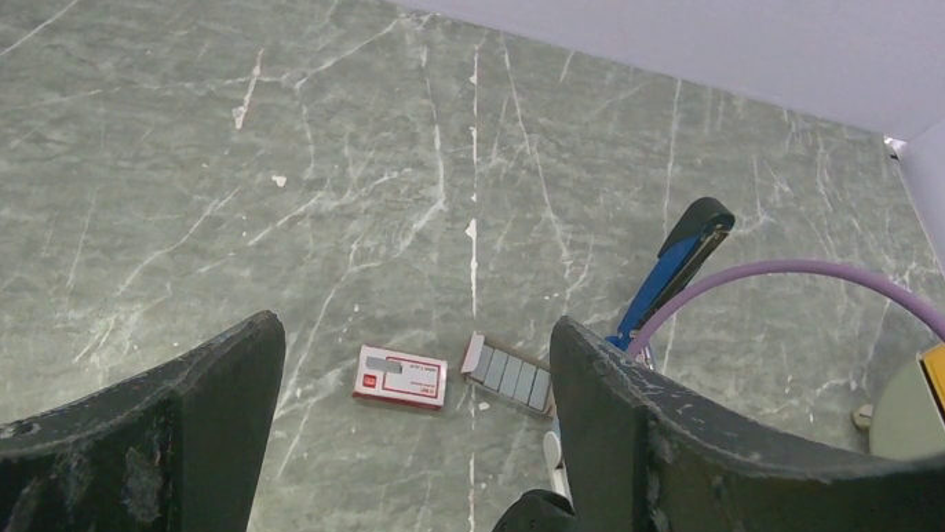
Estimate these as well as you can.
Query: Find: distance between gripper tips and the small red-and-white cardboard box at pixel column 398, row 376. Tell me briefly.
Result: Around 31.3 cm, I'd say.
